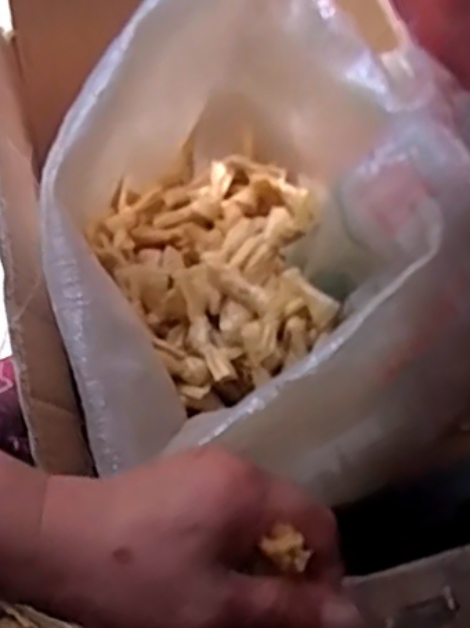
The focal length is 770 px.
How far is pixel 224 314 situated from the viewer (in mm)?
536

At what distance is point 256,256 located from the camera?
1.797 ft

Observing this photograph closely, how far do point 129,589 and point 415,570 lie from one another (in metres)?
0.170

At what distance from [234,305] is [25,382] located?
0.151 m

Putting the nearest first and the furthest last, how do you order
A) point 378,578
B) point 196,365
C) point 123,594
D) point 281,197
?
point 123,594
point 378,578
point 196,365
point 281,197

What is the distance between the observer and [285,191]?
0.625 m

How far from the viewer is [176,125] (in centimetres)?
58.6

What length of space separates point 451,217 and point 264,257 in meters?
0.182

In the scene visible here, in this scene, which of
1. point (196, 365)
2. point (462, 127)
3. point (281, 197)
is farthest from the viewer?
point (281, 197)

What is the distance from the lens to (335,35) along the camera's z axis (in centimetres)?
53.9

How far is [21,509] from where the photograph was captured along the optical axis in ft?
0.833

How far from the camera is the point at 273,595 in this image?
0.267 metres

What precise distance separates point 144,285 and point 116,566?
32.2 cm

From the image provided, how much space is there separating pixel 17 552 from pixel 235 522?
0.074 m

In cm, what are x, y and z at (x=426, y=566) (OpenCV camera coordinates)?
(9.2, 12.2, 36.7)

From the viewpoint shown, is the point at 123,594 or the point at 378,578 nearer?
the point at 123,594

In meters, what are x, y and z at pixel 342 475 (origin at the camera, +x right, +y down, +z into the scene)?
(0.061, 0.092, 0.439)

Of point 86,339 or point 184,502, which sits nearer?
point 184,502

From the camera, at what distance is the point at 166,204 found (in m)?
0.632

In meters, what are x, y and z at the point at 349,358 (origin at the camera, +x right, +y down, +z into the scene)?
(0.053, 0.021, 0.364)

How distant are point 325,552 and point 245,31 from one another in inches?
16.22

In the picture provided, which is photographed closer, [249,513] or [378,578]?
[249,513]

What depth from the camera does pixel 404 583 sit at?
1.188ft
